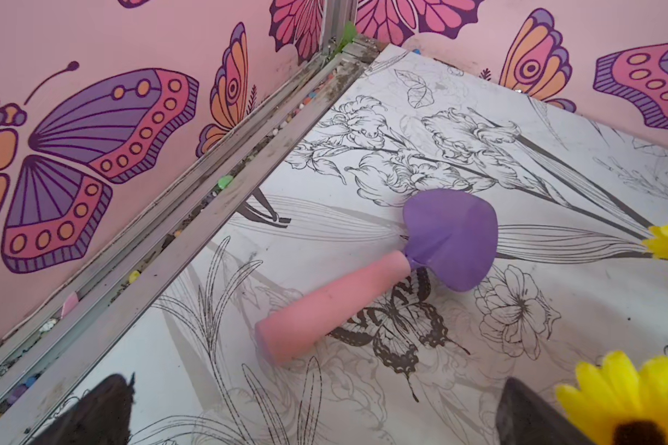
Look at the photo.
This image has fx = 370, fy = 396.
Q: What is the remaining forward travel for the fingers to reach the small trowel located at <375, 282>, in centimetres? Tell me briefly.
A: Roughly 11.8 cm ahead of the tips.
Q: Relative to my fingertips, how far to the side is the small trowel located at <375, 282>, in centimetres? Tell me briefly.
A: 3.7 cm to the right or so.
